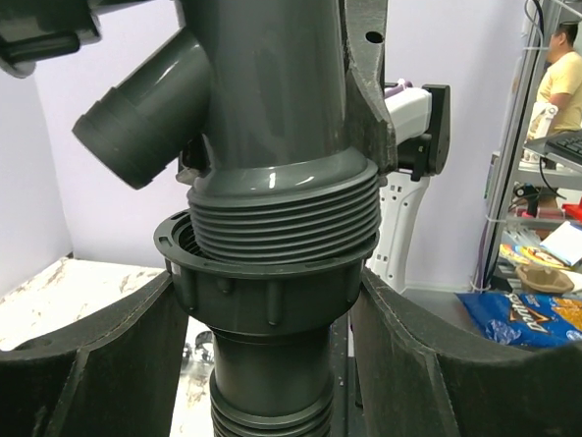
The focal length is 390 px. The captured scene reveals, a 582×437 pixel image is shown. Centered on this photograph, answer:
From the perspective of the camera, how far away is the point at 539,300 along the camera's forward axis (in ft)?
2.623

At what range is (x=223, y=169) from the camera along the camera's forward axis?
104 millimetres

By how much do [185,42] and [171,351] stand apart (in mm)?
90

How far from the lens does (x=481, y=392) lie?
4.9 centimetres

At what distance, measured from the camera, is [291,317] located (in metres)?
0.103

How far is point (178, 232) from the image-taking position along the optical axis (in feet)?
0.406

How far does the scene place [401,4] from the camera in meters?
0.720

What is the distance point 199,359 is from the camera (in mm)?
633

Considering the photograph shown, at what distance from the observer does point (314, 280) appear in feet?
0.334

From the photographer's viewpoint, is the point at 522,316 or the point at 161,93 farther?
the point at 522,316

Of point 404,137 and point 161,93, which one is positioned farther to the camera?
point 404,137

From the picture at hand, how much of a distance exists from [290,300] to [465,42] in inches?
31.24

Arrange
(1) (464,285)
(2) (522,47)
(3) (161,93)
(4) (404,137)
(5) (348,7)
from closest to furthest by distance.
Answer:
(3) (161,93), (5) (348,7), (4) (404,137), (2) (522,47), (1) (464,285)

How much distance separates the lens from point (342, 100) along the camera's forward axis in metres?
0.107

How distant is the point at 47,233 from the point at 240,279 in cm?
103.9

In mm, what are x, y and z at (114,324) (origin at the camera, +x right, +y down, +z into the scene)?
(-41, 25, 87)

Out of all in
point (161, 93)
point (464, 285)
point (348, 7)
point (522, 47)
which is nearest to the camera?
point (161, 93)

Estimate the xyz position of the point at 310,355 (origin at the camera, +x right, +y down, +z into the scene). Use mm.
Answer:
(6, 42, 117)

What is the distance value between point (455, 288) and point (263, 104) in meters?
0.913

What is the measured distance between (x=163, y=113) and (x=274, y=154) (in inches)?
1.15

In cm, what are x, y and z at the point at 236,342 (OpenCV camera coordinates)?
(-1.6, 3.6, 11.2)

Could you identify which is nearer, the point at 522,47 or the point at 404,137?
the point at 404,137

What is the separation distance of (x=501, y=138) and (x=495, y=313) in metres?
0.352
